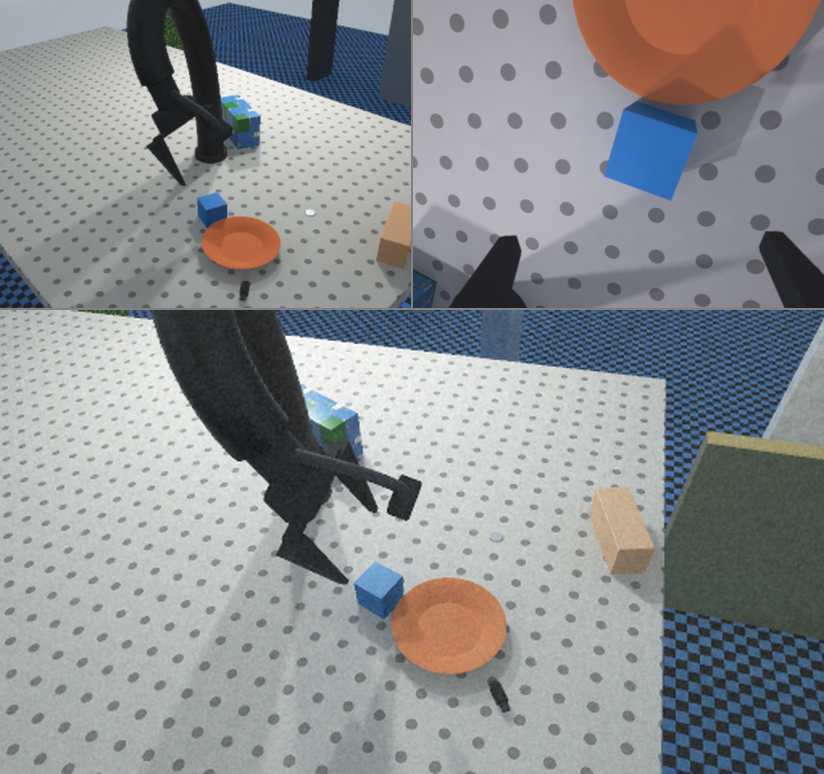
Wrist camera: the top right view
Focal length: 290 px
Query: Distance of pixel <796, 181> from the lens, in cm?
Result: Estimated at 22.6 centimeters.
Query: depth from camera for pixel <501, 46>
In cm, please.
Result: The camera is 24.9 centimeters from pixel <501, 46>.
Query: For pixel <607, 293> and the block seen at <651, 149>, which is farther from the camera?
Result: I'd go with pixel <607, 293>.
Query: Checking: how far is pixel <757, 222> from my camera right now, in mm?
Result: Roughly 241 millimeters from the viewpoint.
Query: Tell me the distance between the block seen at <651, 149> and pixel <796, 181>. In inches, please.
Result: 4.9 inches or so.
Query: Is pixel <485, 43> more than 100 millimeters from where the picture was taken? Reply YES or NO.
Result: YES
